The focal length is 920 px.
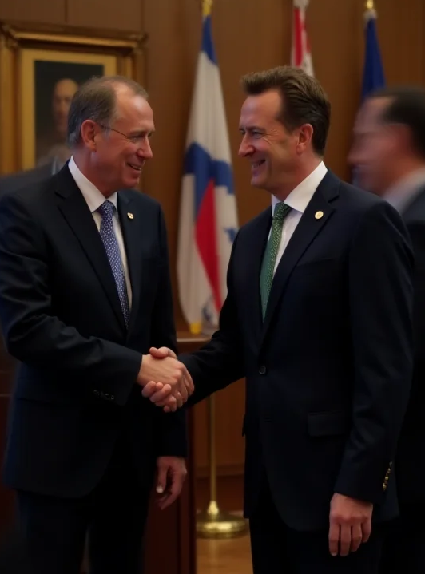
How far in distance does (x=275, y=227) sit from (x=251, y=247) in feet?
0.35

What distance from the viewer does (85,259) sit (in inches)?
98.4

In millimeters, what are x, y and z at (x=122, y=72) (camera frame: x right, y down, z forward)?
(-590, -1412, 5998)

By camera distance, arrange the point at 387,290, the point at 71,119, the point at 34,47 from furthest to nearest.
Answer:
the point at 34,47 > the point at 71,119 > the point at 387,290

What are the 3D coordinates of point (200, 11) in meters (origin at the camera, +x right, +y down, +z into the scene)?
(-0.08, -1.87, 6.20)

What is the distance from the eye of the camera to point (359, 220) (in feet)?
7.30

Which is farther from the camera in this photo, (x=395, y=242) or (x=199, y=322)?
(x=199, y=322)

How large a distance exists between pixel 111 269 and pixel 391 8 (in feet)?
16.6

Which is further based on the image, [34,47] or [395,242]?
[34,47]

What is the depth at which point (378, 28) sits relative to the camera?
22.5 ft

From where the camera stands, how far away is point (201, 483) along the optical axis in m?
6.25

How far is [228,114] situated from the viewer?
20.8ft

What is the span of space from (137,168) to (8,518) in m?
1.60

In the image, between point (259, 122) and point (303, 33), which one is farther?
point (303, 33)

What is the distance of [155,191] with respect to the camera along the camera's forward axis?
620 cm

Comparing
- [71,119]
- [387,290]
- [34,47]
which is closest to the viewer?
[387,290]

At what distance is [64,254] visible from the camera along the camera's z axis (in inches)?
97.6

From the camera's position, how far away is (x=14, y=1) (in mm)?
5714

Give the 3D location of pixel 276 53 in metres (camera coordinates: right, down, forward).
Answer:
(0.46, -1.66, 6.50)

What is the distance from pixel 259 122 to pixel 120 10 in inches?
153

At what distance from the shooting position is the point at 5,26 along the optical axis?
5587mm

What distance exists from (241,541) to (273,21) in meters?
3.56

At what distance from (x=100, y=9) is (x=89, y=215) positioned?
3.79 m
